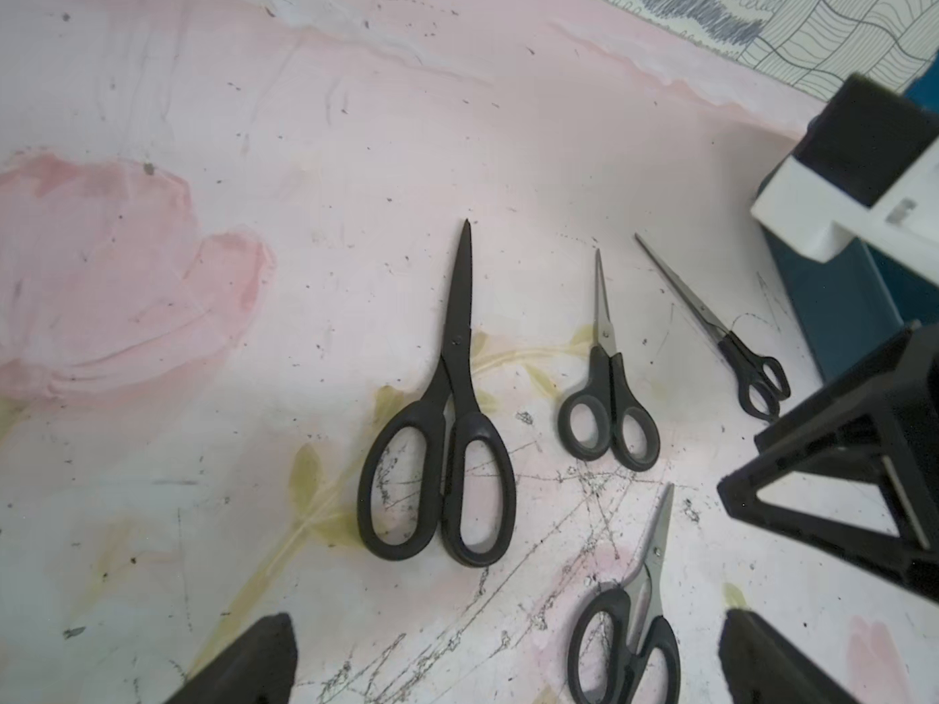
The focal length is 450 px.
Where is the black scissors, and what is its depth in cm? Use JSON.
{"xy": [424, 415], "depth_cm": 20.7}
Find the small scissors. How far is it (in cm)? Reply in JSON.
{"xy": [626, 659], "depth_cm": 20.9}
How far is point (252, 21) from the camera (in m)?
0.26
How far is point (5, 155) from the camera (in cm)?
18.6
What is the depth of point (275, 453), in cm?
18.6
